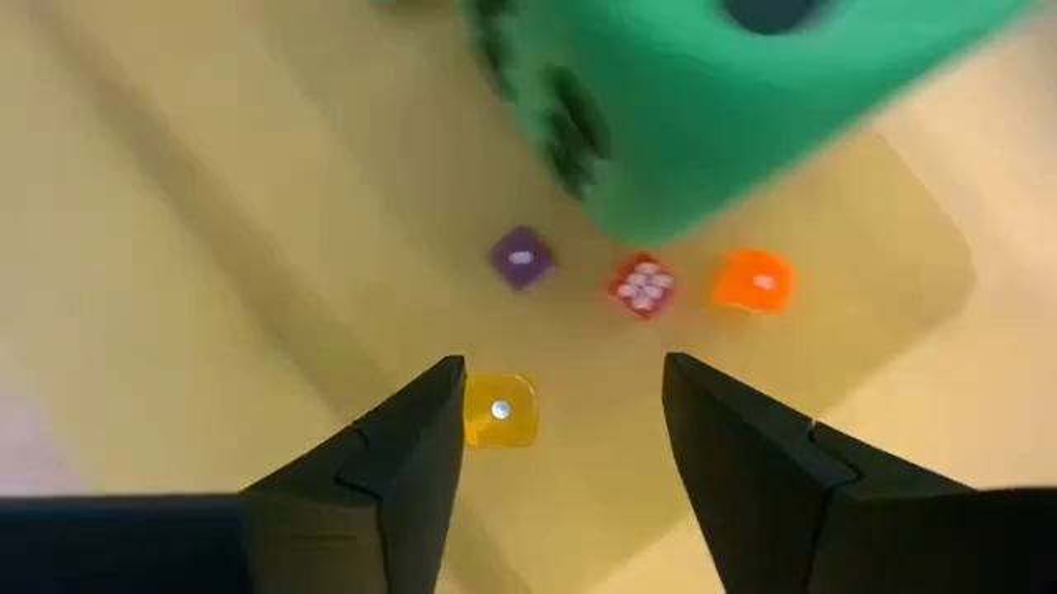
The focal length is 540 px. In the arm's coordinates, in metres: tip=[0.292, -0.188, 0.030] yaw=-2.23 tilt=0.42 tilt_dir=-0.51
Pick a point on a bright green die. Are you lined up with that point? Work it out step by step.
Bright green die: pixel (677, 96)
Spot straight below the gripper: (574, 370)
Error right in the image ≈ 0.013 m
Error up in the image ≈ 0.044 m
Image right, in the arm's axes = (cos(yaw), sin(yaw)) = (cos(-2.23), sin(-2.23)) = (-0.612, -0.790)
Image up, in the arm's axes = (-sin(yaw), cos(yaw)) = (0.790, -0.612)
Move = error right × image right + error up × image up = 0.013 × (-0.612, -0.790) + 0.044 × (0.790, -0.612) = (0.027, -0.037) m
New position = tip + move = (0.292, -0.188) + (0.027, -0.037) = (0.319, -0.225) m
Distance to move = √(0.027² + (-0.037)²) = 0.046 m
Lined up (within 0.02 m)? 0.046 ≥ 0.02, so no
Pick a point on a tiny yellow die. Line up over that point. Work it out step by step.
Tiny yellow die: pixel (504, 390)
Spot straight below the gripper: (574, 370)
Error right in the image ≈ -0.020 m
Error up in the image ≈ -0.005 m
Image right, in the arm's axes = (cos(yaw), sin(yaw)) = (cos(-2.23), sin(-2.23)) = (-0.612, -0.790)
Image up, in the arm's axes = (-sin(yaw), cos(yaw)) = (0.790, -0.612)
Move = error right × image right + error up × image up = -0.020 × (-0.612, -0.790) + (-0.005) × (0.790, -0.612) = (0.008, 0.019) m
New position = tip + move = (0.292, -0.188) + (0.008, 0.019) = (0.300, -0.169) m
Distance to move = √(0.008² + 0.019²) = 0.021 m
Lined up before the move (within 0.02 m)? 0.021 ≥ 0.02, so no
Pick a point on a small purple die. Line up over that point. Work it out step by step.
Small purple die: pixel (522, 258)
Spot straight below the gripper: (574, 370)
Error right in the image ≈ -0.014 m
Error up in the image ≈ 0.031 m
Image right, in the arm's axes = (cos(yaw), sin(yaw)) = (cos(-2.23), sin(-2.23)) = (-0.612, -0.790)
Image up, in the arm's axes = (-sin(yaw), cos(yaw)) = (0.790, -0.612)
Move = error right × image right + error up × image up = -0.014 × (-0.612, -0.790) + 0.031 × (0.790, -0.612) = (0.033, -0.008) m
New position = tip + move = (0.292, -0.188) + (0.033, -0.008) = (0.325, -0.196) m
Distance to move = √(0.033² + (-0.008)²) = 0.034 m
Lined up before the move (within 0.02 m)? 0.034 ≥ 0.02, so no
